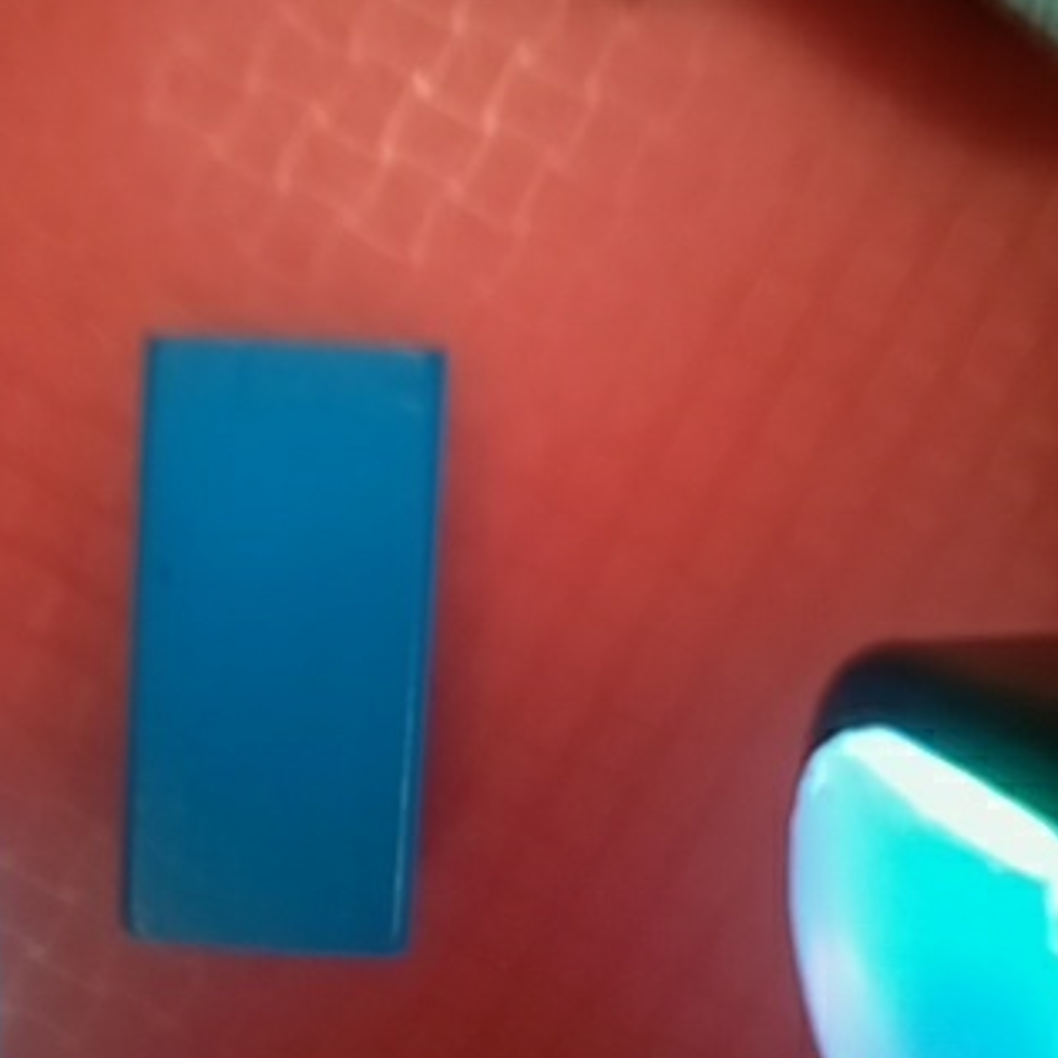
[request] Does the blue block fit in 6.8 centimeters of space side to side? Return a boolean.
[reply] true
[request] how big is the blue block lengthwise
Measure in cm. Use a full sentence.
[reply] The object referred to as the blue block is roughly 6 centimeters long.
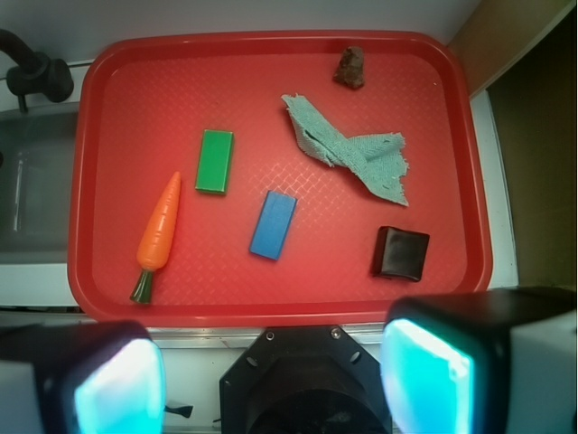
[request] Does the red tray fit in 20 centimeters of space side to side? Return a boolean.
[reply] false
